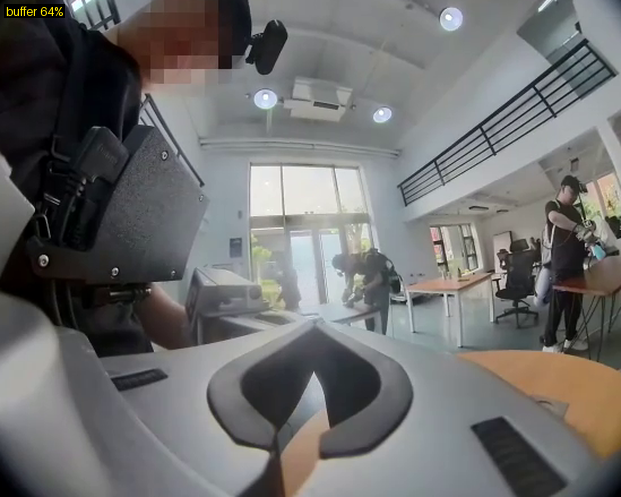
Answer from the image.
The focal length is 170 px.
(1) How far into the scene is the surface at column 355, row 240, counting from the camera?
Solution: 644 cm.
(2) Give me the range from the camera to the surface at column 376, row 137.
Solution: 642 cm.
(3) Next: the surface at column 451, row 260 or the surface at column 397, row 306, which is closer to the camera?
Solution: The surface at column 397, row 306.
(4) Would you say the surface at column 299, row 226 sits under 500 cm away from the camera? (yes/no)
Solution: No.
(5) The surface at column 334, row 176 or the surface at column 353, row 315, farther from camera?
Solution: The surface at column 334, row 176.
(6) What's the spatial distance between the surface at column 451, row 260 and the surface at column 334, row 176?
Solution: 695 cm.
